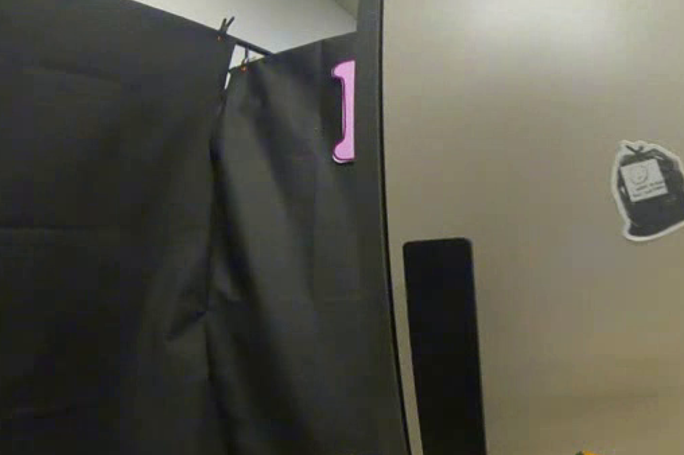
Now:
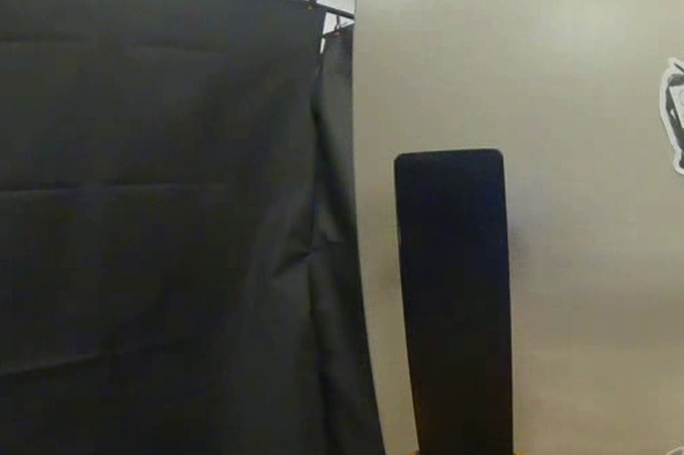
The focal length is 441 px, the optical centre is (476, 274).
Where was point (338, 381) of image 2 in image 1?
[246, 454]
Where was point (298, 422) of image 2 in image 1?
out of view
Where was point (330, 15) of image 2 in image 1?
[239, 48]
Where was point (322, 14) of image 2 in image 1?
[231, 46]
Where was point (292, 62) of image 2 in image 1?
[196, 97]
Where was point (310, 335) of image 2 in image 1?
[211, 403]
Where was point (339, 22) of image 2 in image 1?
[248, 56]
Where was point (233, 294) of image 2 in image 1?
[126, 357]
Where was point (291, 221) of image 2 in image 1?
[186, 275]
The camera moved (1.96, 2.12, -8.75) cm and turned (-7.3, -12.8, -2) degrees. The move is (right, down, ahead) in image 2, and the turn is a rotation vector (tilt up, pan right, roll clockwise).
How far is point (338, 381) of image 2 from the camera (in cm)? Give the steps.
In image 1: (246, 454)
Lens distortion: too large to triangulate
Estimated depth ≈ 102.0 cm
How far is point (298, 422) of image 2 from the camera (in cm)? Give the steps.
In image 1: out of view, so can't triangulate
Estimated depth ≈ 96.0 cm
